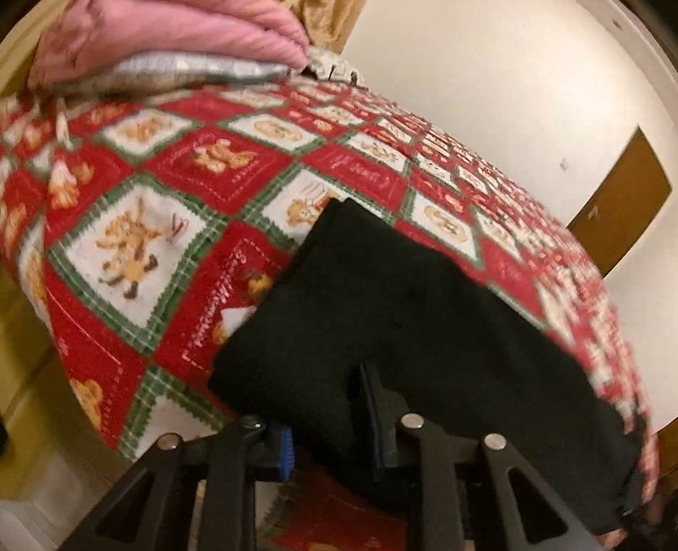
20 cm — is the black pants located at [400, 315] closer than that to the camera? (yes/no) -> yes
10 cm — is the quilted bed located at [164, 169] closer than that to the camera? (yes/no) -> no
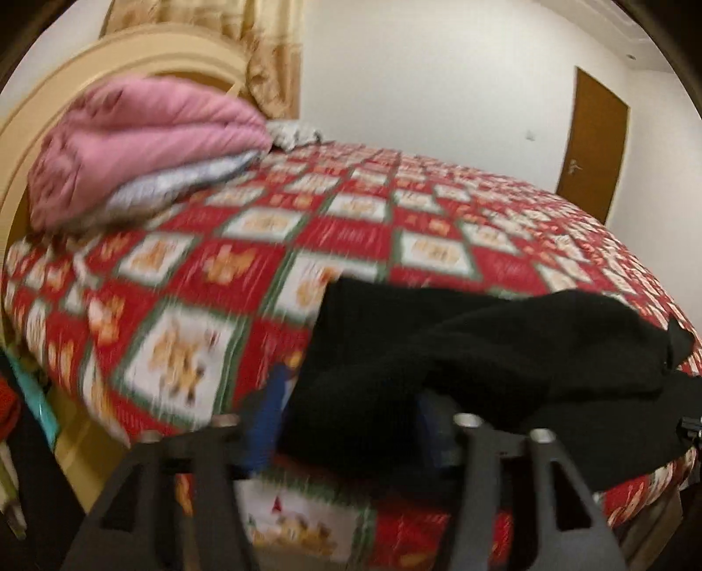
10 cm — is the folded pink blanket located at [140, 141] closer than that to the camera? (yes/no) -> no
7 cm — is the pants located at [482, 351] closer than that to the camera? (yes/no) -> no
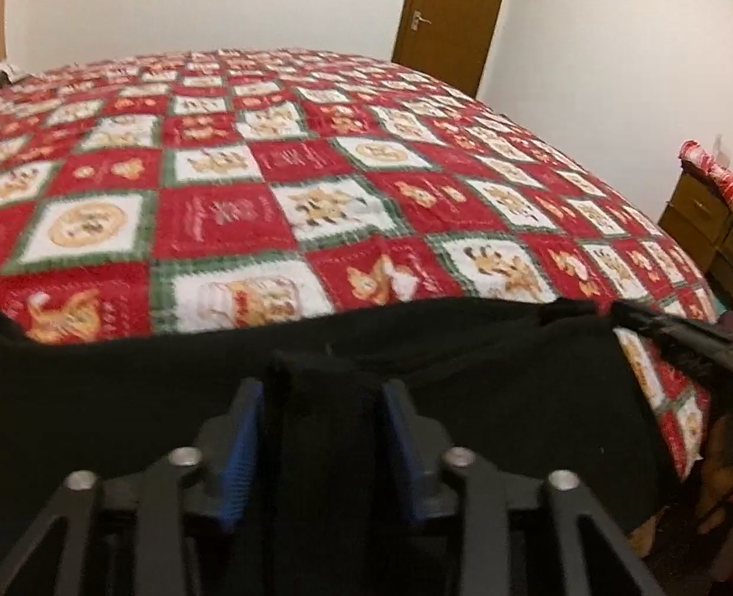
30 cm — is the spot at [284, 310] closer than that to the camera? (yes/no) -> yes
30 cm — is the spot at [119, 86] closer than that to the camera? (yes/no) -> no
